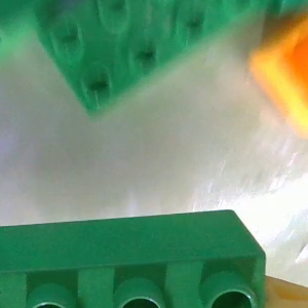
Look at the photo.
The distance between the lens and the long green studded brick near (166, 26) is 11.8 centimetres.
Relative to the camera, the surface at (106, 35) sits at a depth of 11.7 centimetres.
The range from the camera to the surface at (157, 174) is 14.8 centimetres.
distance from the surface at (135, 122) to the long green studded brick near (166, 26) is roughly 3.7 centimetres
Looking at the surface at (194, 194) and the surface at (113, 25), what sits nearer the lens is the surface at (113, 25).
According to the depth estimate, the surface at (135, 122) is 14.3 centimetres from the camera.
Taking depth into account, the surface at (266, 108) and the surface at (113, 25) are 6.4 centimetres apart.
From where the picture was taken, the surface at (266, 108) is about 14.9 centimetres away.
